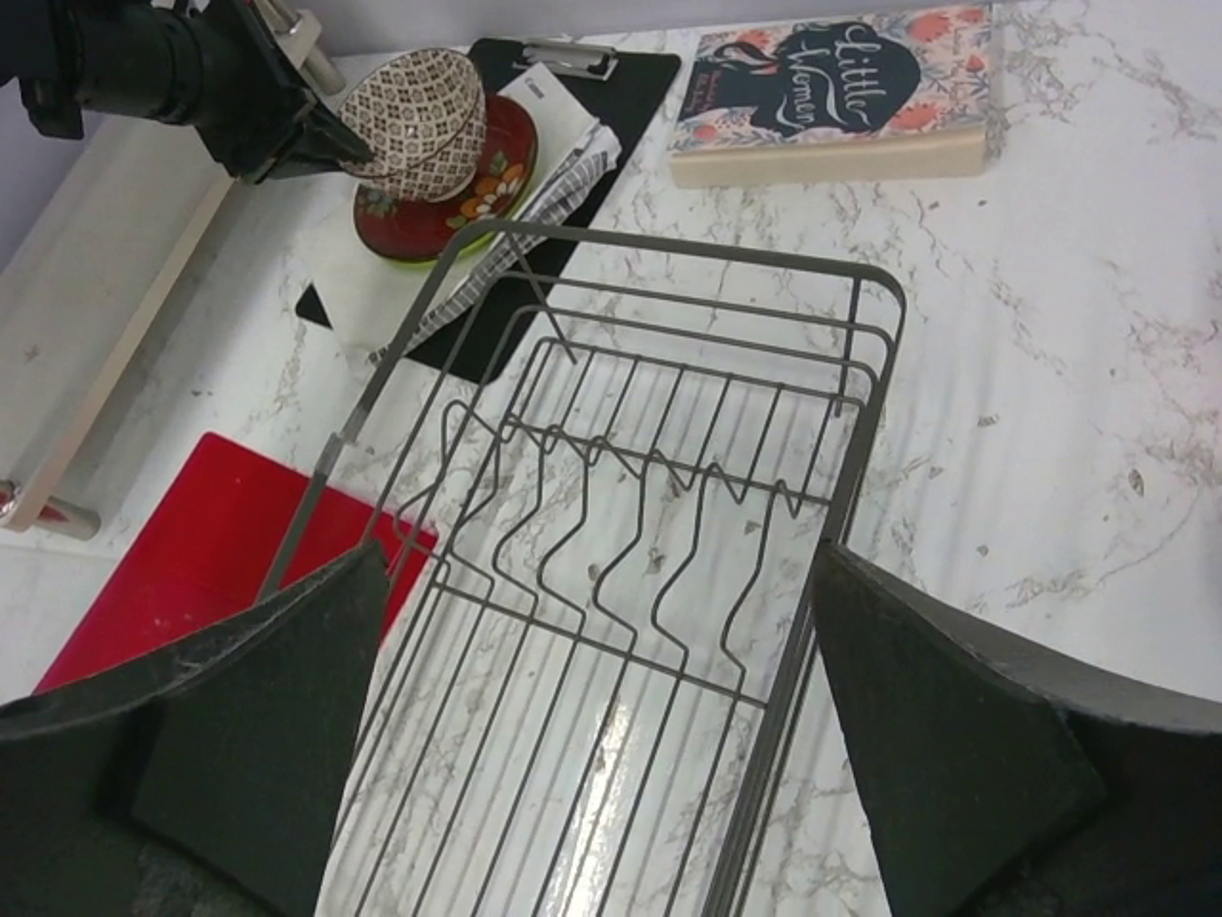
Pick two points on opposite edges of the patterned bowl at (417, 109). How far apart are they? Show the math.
True span ≈ 10.2 cm
Edges: (412, 52), (412, 199)
Span in pixels = 199 − 52 = 147 px
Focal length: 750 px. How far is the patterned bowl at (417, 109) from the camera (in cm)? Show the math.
Distance from the camera = focal length × true span ÷ span in pixels = 750 × 10.2 ÷ 147 = 52.0 cm
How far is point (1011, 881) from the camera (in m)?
0.078
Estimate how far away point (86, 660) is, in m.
0.525
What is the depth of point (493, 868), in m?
0.391
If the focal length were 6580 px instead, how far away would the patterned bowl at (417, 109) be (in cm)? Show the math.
Distance from the camera = focal length × true span ÷ span in pixels = 6580 × 10.2 ÷ 147 = 456.6 cm
